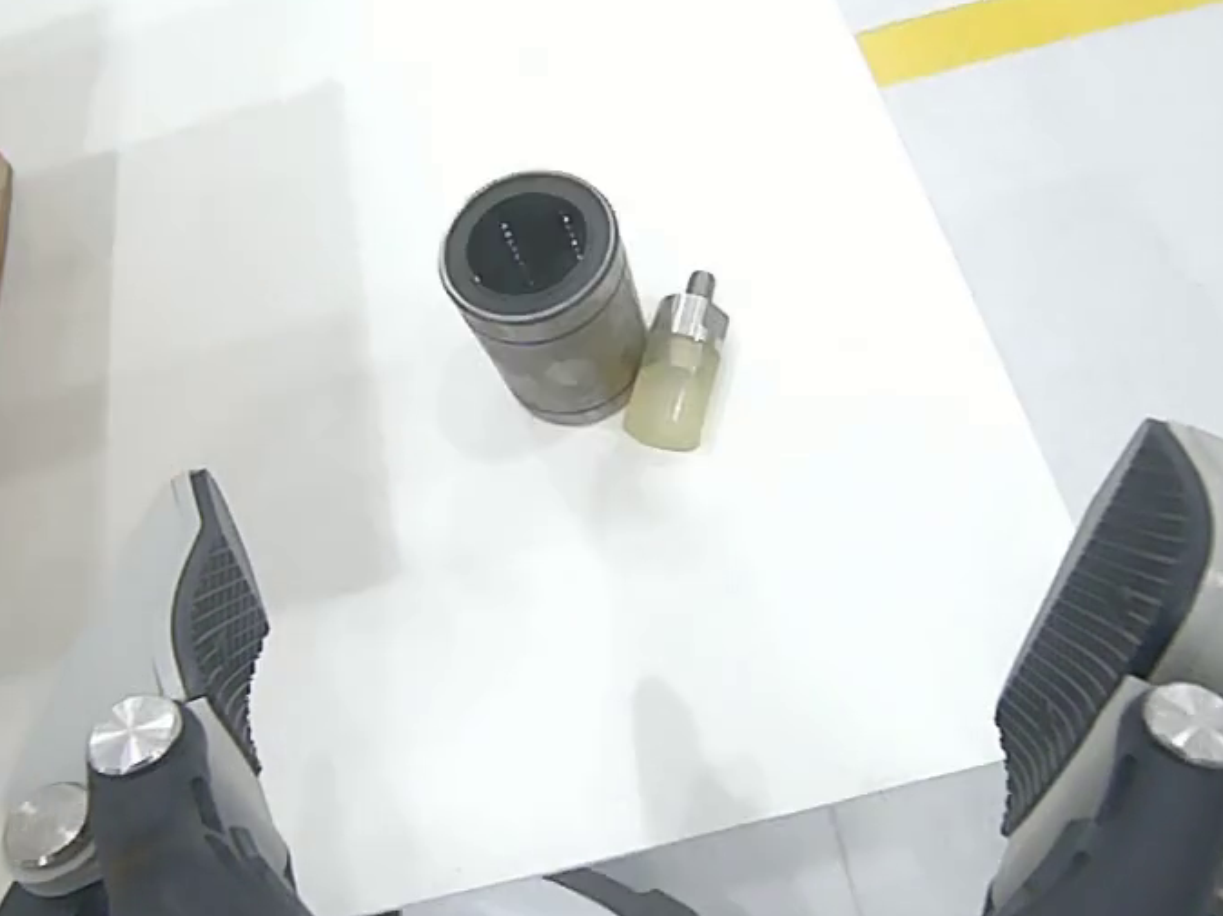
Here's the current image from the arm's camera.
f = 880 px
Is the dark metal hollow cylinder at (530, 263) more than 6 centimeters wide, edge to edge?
no
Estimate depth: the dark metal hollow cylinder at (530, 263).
The depth of the dark metal hollow cylinder at (530, 263) is 27.0 centimeters.
